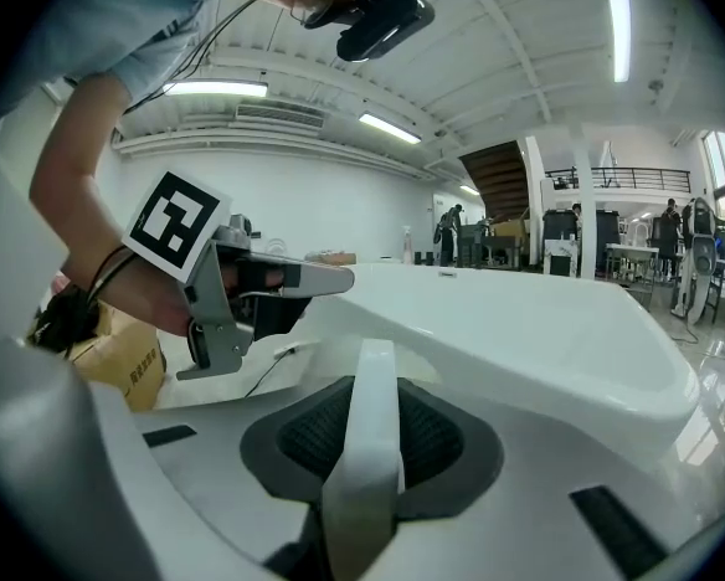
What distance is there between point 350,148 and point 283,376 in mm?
3528

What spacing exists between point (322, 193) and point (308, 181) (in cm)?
31.3

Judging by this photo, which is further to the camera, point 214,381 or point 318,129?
point 318,129

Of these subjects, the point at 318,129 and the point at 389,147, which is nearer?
the point at 318,129

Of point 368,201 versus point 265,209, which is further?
point 368,201

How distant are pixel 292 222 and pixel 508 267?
361.8 centimetres

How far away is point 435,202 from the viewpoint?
14.906 feet

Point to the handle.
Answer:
(375, 433)

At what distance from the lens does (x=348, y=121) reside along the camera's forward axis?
2380 mm

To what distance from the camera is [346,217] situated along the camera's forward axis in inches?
136.27

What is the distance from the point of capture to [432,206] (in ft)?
14.99

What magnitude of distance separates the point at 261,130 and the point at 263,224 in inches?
56.33

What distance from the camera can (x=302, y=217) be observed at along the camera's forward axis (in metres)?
3.05

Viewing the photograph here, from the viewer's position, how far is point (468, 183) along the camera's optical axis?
4.27 metres

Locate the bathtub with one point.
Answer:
(523, 329)

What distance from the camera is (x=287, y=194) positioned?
2854 millimetres

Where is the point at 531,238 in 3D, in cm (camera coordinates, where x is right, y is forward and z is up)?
(280.3, 236.0, 84.9)

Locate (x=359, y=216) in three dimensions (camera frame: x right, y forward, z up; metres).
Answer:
(-0.072, 3.585, 1.475)

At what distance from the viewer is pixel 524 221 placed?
2.52 m
